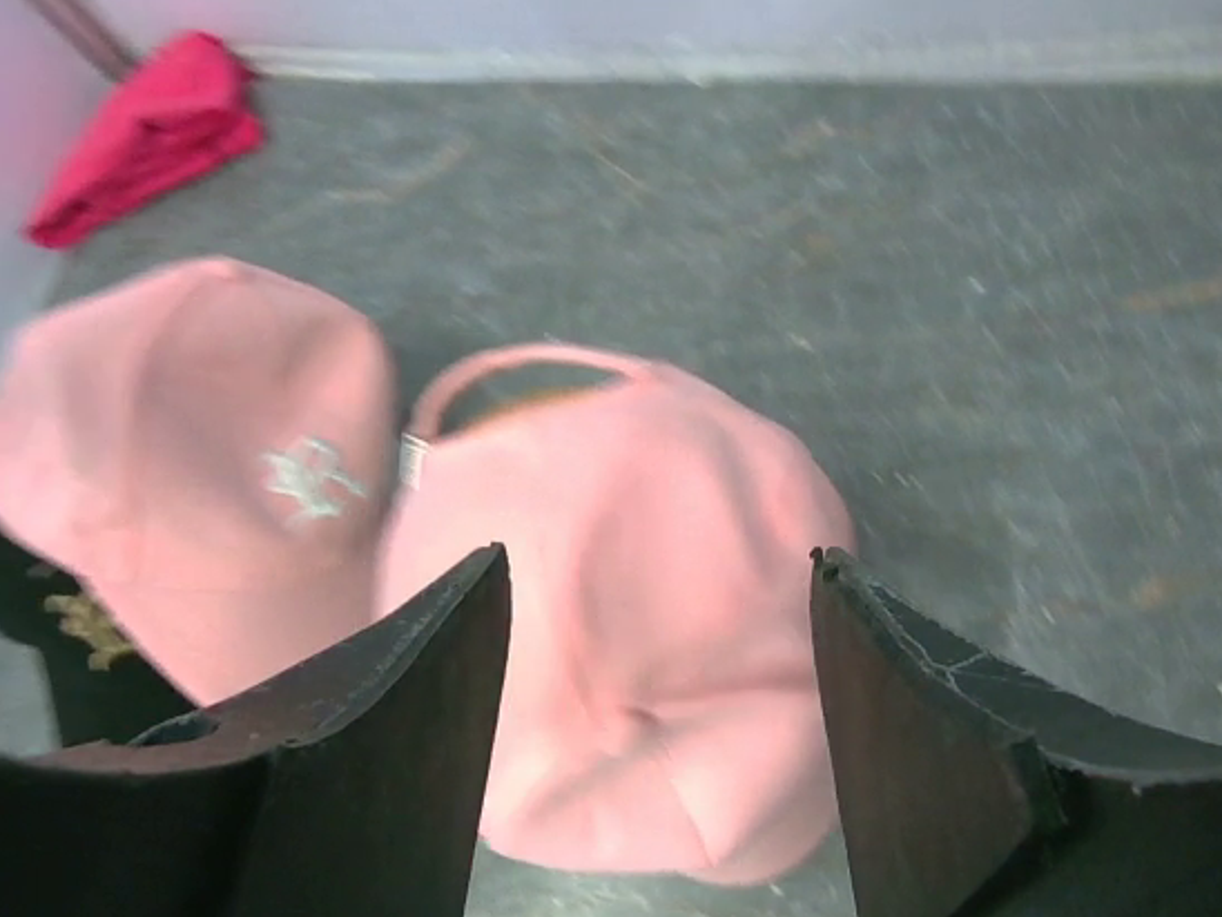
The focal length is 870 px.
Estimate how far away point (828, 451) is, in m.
0.500
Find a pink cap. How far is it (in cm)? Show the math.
Pixel: (181, 440)
Opposite edges: (91, 592), (345, 307)
Apparent size = sqrt((345 - 91)**2 + (592 - 307)**2) = 382 px
Actual size ~ 17.2 cm
Depth = focal length * actual size / apparent size = 870 * 17.2 / 382 = 39.2 cm
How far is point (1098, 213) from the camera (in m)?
0.515
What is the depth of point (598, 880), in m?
0.443
